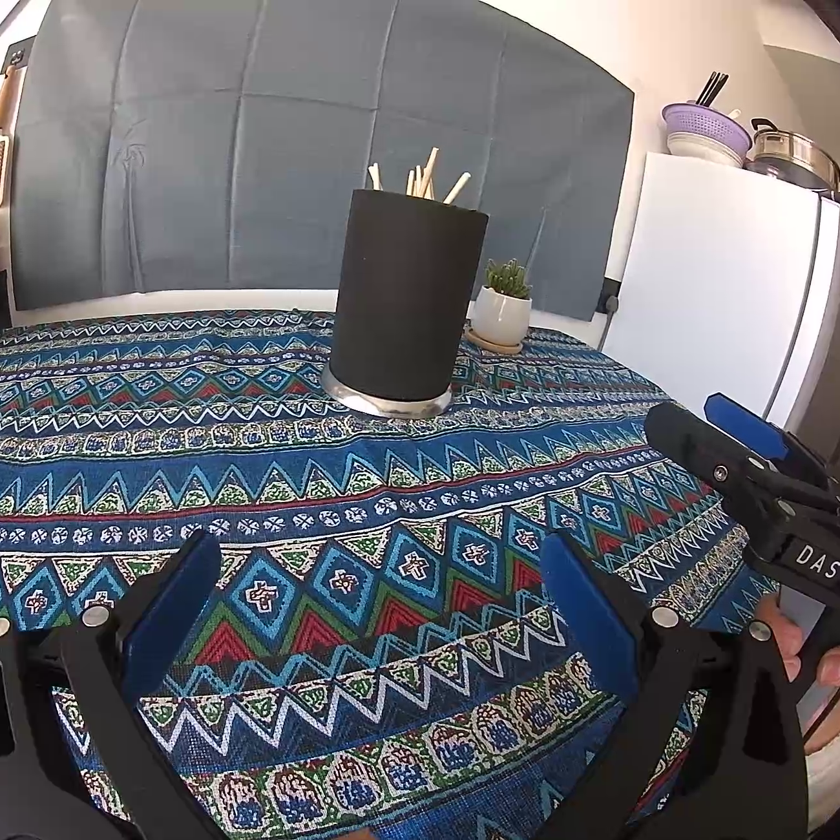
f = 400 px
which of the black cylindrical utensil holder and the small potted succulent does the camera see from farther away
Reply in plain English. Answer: Farther: the small potted succulent
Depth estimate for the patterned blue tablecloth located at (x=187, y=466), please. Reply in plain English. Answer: The camera is 216 mm from the patterned blue tablecloth.
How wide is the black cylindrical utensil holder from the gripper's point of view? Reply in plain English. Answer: 98 mm wide.
